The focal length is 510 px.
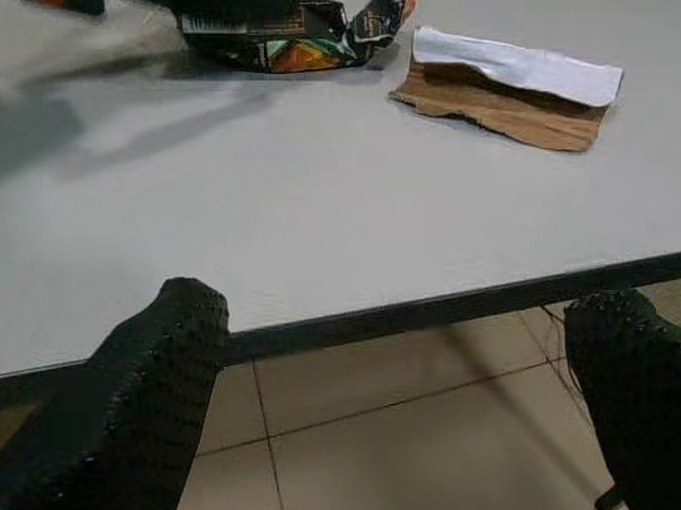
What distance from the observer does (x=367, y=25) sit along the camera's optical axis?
24.5 cm

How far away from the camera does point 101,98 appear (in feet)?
0.725

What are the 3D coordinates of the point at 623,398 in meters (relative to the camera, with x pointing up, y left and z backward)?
(-0.023, -0.046, -0.079)

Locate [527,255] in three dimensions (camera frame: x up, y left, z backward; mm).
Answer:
(0, -60, -160)

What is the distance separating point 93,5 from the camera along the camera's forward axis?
219mm

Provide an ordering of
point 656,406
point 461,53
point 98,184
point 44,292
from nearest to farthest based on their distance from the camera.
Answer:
point 656,406
point 44,292
point 98,184
point 461,53

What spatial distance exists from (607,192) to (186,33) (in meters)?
0.195

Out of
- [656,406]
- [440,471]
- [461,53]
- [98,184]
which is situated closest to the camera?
[656,406]

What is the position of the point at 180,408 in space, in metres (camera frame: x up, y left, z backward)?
(-0.023, 0.024, -0.077)

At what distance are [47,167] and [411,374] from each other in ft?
2.732

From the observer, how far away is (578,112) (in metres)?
0.216

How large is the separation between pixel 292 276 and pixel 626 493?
101mm

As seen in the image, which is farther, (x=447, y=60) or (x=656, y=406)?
(x=447, y=60)

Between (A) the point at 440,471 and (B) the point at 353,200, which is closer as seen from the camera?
(B) the point at 353,200

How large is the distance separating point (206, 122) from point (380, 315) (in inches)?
4.56

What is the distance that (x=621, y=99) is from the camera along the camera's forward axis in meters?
0.230

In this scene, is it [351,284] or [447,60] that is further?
[447,60]

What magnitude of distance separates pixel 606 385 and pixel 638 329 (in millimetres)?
13

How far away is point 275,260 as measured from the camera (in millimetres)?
157

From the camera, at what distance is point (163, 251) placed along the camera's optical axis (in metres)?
0.159

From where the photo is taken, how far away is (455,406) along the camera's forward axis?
894mm

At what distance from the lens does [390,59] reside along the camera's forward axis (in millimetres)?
254

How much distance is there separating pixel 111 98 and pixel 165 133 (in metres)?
0.038
